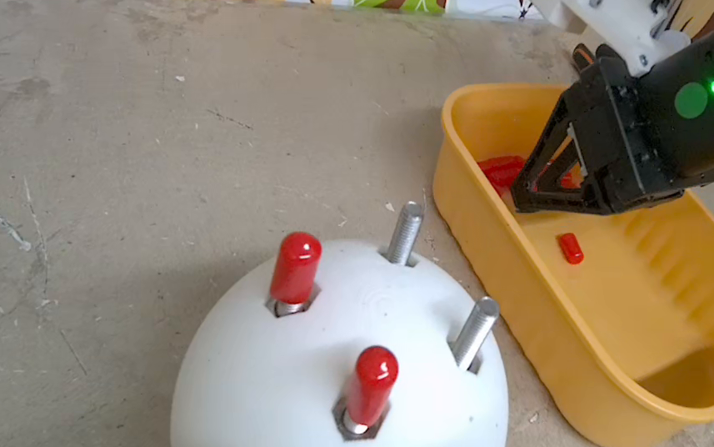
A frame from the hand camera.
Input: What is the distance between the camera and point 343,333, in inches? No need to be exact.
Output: Around 6 in
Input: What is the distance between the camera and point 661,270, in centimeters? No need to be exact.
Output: Around 37 cm
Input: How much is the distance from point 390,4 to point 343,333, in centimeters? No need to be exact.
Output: Around 51 cm
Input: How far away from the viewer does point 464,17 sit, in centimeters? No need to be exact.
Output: Around 59 cm
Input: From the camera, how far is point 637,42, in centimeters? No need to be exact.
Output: Around 28 cm
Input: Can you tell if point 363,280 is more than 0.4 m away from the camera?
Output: No
